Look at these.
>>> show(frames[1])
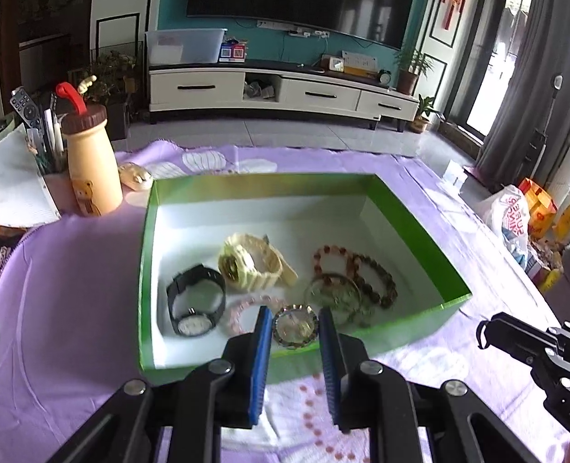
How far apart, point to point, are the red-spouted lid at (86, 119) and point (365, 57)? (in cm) 224.0 centimetres
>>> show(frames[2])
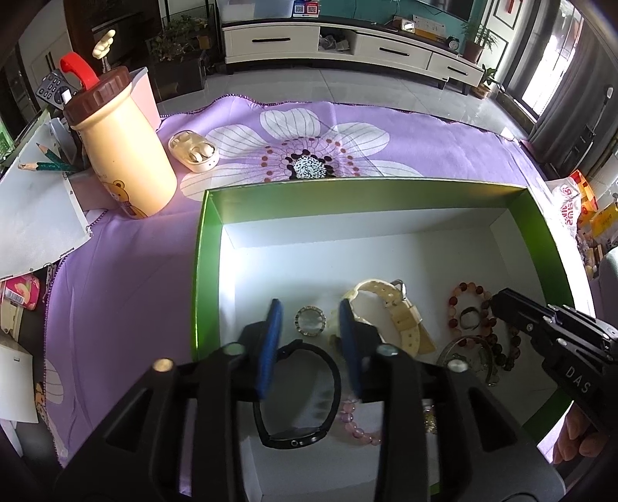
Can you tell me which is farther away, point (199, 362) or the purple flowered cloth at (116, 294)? the purple flowered cloth at (116, 294)
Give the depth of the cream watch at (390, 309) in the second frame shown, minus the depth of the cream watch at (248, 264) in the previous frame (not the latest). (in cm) -9.1 centimetres
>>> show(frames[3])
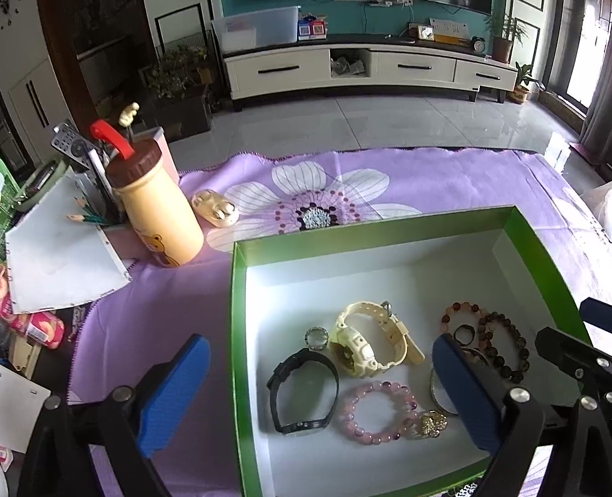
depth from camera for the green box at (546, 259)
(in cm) 18.8 centimetres
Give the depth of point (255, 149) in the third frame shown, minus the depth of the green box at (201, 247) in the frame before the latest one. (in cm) 118.7 centimetres
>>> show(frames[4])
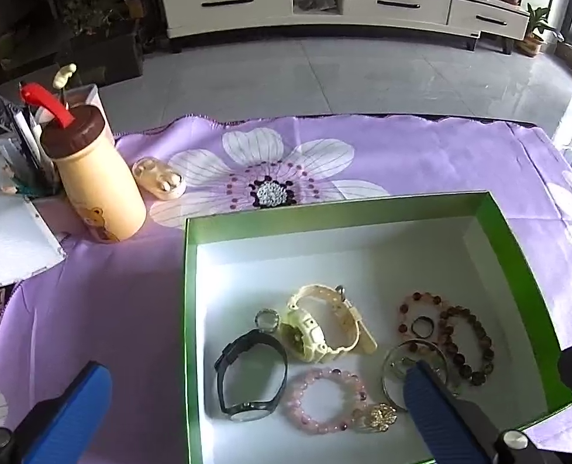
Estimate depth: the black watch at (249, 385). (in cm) 26.5 centimetres
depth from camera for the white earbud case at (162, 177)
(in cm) 38.7 centimetres
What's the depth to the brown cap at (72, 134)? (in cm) 25.4 centimetres
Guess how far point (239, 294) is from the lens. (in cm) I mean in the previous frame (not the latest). 21.3 centimetres
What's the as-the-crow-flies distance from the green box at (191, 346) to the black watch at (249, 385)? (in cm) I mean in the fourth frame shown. 6.5 centimetres
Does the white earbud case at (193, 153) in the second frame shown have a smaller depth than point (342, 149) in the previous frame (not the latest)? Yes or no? yes
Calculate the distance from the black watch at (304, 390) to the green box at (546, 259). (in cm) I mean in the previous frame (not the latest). 24.6 centimetres
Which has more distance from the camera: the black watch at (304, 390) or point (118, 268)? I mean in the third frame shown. point (118, 268)
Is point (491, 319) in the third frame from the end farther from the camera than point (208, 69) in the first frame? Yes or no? no
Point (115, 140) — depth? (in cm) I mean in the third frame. 21.2 centimetres
